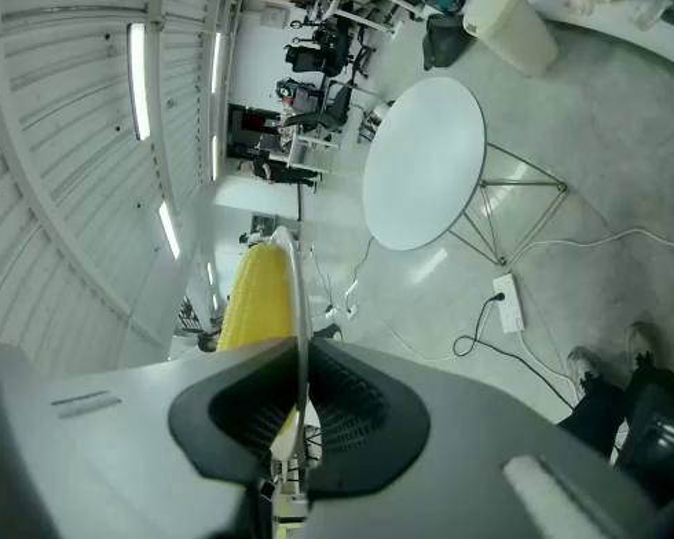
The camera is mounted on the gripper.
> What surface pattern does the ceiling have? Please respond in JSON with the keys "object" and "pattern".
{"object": "ceiling", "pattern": "parallel ridges"}
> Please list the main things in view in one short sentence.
In view are a gripper, a yellow object, a round white table, a power strip, cables, office chairs, desks, ceiling lights, a bin and people.
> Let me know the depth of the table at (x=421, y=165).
0.46 m.
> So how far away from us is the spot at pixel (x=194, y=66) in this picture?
2.05 m.
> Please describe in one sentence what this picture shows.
The picture shows a sideways view of a workshop-like indoor space, with a gripper holding a yellow object in the foreground, a round white table on a concrete floor, and office chairs and desks in the background.
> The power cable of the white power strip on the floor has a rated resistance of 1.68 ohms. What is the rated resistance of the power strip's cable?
The rated resistance of the power strip's cable is 1.68 ohms.
